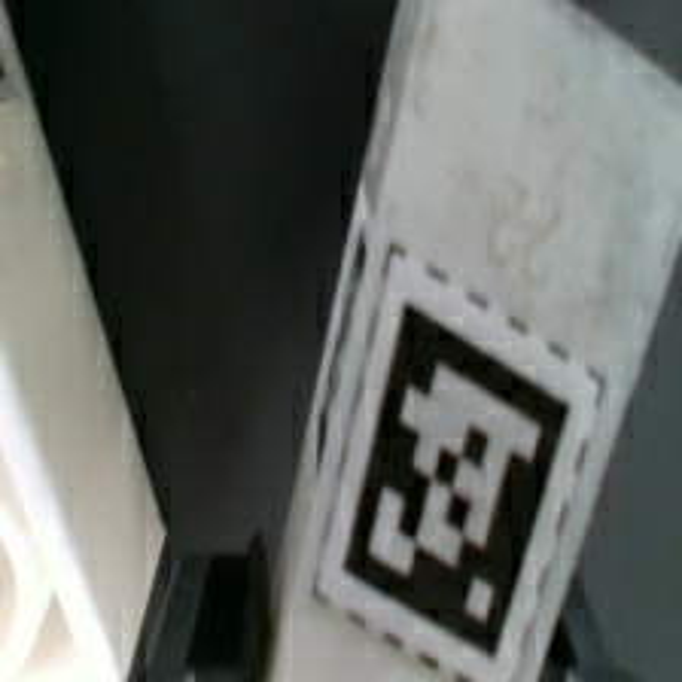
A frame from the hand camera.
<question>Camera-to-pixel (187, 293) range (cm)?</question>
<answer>11.9</answer>
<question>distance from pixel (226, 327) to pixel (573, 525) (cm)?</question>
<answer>8.5</answer>
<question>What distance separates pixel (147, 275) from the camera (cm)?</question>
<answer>11.8</answer>
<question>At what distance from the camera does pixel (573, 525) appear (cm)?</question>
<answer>6.3</answer>
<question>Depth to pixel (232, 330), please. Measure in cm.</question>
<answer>12.2</answer>
